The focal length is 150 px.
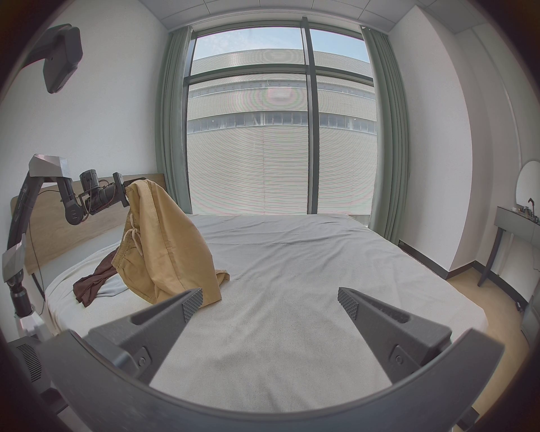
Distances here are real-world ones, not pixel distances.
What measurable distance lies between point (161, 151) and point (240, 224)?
4.052 ft

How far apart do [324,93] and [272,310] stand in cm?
189.5

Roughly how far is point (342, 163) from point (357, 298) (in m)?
1.62

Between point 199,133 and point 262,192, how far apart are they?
99.6cm

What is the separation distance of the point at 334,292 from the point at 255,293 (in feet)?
0.91

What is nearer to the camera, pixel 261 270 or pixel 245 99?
pixel 261 270

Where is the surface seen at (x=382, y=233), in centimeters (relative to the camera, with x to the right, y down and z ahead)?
(128.1, 19.7, 139.5)

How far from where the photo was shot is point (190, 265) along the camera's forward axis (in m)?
0.40

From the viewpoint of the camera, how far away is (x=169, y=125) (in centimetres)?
120.6

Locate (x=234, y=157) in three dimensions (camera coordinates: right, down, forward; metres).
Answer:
(-0.384, -0.635, 1.488)

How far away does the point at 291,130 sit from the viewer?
1.42 meters

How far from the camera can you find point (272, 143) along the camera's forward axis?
145.3 centimetres

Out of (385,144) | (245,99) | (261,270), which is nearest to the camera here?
(261,270)

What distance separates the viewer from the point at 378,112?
110.3 cm

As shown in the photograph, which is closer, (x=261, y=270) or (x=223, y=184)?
(x=261, y=270)

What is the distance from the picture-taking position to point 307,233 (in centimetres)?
97.3

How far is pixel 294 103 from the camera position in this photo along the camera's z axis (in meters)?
1.34

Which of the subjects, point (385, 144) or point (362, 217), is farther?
point (362, 217)

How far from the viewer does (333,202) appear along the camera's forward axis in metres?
1.49

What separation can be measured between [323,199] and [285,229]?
67.2cm

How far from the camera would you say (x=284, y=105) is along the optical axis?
1.35 m

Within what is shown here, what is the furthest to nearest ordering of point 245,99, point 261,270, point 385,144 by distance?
1. point 245,99
2. point 385,144
3. point 261,270

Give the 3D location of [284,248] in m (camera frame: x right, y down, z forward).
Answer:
(0.081, 0.173, 0.781)
